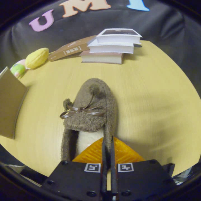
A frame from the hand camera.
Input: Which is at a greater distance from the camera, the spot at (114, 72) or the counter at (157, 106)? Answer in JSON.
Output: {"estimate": "spot at (114, 72)"}
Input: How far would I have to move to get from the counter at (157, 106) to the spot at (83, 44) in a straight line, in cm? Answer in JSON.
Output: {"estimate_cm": 37.3}
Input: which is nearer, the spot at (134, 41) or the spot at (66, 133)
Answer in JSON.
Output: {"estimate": "spot at (66, 133)"}
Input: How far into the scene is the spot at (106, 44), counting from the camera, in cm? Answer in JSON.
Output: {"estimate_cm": 26.8}
